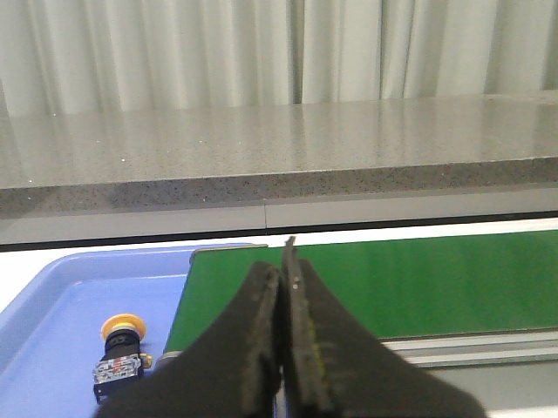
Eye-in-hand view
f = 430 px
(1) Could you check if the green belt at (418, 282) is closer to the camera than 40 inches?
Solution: Yes.
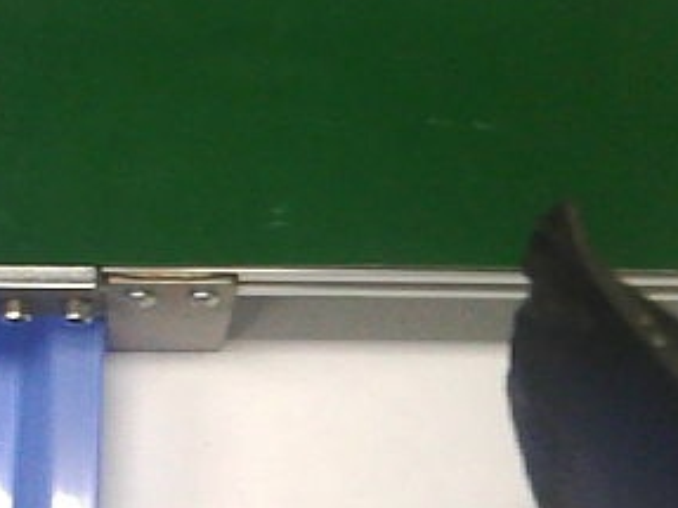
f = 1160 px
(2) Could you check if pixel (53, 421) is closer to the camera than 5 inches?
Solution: No.
